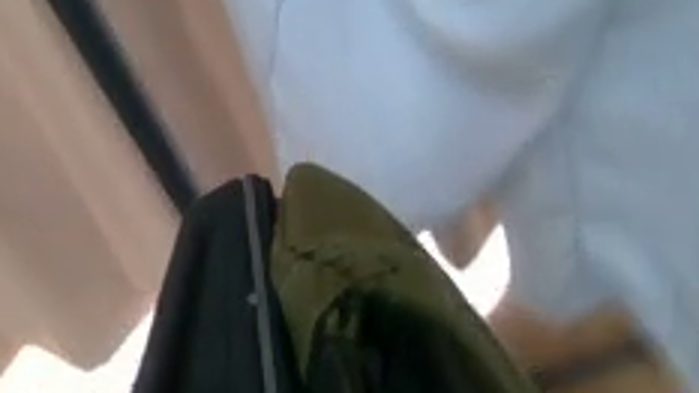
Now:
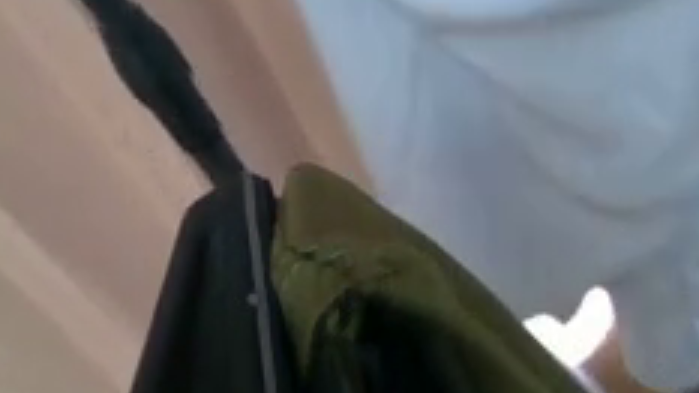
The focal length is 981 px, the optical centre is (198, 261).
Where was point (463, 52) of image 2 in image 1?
out of view
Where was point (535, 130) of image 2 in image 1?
out of view
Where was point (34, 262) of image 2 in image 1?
out of view
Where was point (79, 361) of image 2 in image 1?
out of view
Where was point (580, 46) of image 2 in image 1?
out of view
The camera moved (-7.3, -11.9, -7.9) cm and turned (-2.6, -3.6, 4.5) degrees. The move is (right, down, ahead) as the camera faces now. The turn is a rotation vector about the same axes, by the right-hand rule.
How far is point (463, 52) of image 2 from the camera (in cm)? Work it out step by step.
In image 1: out of view, so can't triangulate
Estimated depth ≈ 59.5 cm
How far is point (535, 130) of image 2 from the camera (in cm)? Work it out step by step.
In image 1: out of view, so can't triangulate
Estimated depth ≈ 64.2 cm
